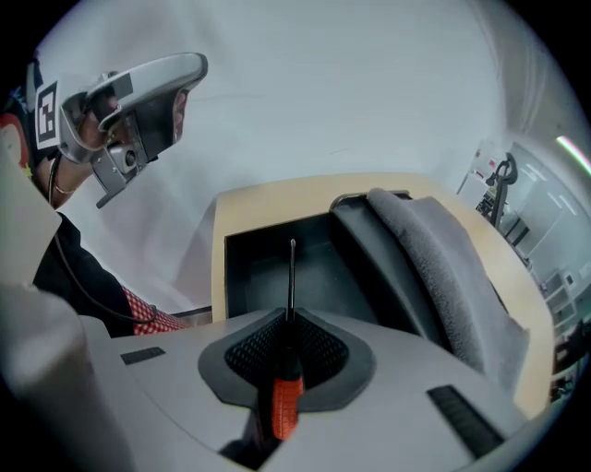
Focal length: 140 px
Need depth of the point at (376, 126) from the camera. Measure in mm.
About 373 mm.
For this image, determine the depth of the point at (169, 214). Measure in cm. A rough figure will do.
About 35 cm.
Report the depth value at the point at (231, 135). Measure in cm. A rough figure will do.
About 28 cm.
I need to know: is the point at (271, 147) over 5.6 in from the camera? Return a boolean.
True
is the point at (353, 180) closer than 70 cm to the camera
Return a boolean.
True
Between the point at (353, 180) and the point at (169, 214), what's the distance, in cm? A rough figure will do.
About 61 cm.
